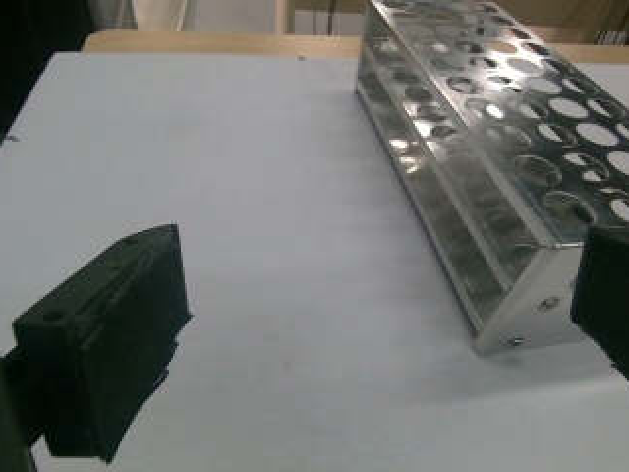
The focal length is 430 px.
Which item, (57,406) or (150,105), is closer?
(57,406)

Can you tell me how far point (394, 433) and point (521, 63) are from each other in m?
0.21

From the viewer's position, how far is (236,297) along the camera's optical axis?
202mm

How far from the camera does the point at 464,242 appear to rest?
7.96 inches

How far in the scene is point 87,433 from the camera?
0.06 metres

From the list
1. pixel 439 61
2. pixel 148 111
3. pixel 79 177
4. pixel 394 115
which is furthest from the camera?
pixel 148 111

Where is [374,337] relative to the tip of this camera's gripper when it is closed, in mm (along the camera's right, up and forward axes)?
(12, -44, 82)

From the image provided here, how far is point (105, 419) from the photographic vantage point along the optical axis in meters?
0.07

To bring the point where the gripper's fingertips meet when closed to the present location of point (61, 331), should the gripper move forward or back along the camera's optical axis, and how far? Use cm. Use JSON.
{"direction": "back", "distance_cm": 5.2}

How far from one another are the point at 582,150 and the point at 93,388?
0.648 feet

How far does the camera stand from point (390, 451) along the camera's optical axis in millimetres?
159

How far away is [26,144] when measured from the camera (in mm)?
270

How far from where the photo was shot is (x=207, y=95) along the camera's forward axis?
32.9 cm

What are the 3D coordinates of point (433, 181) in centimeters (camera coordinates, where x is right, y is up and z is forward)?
(6.5, 2.9, 22.8)

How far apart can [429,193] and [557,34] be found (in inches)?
68.23

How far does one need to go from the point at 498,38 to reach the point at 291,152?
0.15 meters

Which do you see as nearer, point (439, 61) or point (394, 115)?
point (439, 61)

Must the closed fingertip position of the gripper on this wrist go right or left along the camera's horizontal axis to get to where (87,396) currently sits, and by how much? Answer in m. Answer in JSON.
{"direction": "left", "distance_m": 0.047}

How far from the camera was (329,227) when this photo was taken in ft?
0.79

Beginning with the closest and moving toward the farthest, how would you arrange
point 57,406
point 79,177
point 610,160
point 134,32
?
point 57,406 → point 610,160 → point 79,177 → point 134,32

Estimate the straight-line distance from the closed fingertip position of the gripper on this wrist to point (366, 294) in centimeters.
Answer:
10.2

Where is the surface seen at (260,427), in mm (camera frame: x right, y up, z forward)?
(-20, -72, 162)

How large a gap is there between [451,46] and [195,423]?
0.781 ft

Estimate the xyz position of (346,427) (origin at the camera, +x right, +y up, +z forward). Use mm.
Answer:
(13, -74, 164)

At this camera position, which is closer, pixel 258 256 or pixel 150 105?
pixel 258 256

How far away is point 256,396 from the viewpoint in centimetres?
17.0

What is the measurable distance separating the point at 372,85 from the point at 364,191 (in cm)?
10.0
